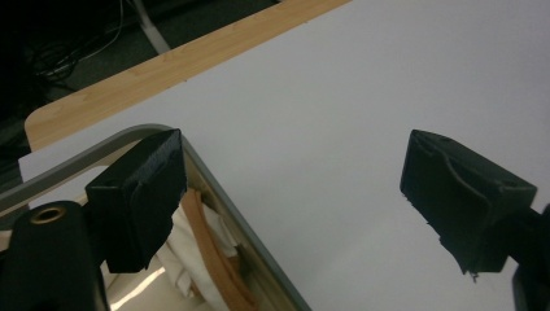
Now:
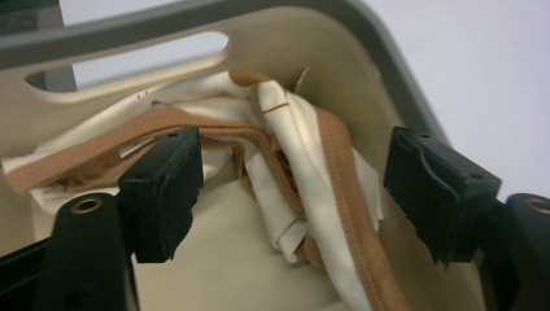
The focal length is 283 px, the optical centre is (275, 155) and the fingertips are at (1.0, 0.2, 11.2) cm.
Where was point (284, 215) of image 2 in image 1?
[176, 268]
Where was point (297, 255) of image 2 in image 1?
[193, 292]
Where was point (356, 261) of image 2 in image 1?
[211, 276]
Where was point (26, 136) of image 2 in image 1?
out of view
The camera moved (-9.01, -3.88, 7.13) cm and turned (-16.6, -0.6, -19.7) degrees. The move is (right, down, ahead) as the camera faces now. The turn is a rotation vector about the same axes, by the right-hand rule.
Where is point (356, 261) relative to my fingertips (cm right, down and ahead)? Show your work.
In image 1: (211, 276)
Lens distortion: small
Corrected for the turn = (211, 276) rotated by (16.6, 0.6, 19.7) degrees = (197, 163)
Parallax in x = 197 − 356 = -159 px
Pixels from centre = 197 − 275 = -78 px
Depth = (focal length × move right − pixels from centre × move ahead) / parallax = (283 × (-9.01) − (-78) × 7.13) / (-159) = (-2549.83 − (-556.14)) / (-159) = -1993.69 / (-159) = 12.5 cm
Right of the camera = (x − centre x) × depth / focal length = (356 − 275) × 12.5 / 283 = 3.6 cm
Down from the camera = (y − centre y) × depth / focal length = (261 − 155) × 12.5 / 283 = 4.7 cm
From the fingertips = (right, down, depth) − fingertips = (3.6, 4.7, 12.5) − (1.0, 0.2, 11.2) = (2.6, 4.5, 1.3) cm
If I closed now, would that point be between the fingertips? no
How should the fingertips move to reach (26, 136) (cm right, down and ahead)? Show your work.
In image 1: out of view, so can't triangulate
Depth ≈ 13.5 cm
Right of the camera = (x − centre x) × depth / focal length = (26 − 275) × 13.5 / 283 = -11.9 cm
Down from the camera = (y − centre y) × depth / focal length = (136 − 155) × 13.5 / 283 = -0.9 cm
From the fingertips = (right, down, depth) − fingertips = (-11.9, -0.9, 13.5) − (1.0, 0.2, 11.2) = (-12.9, -1.1, 2.3) cm
If I closed now, would that point be between the fingertips? no
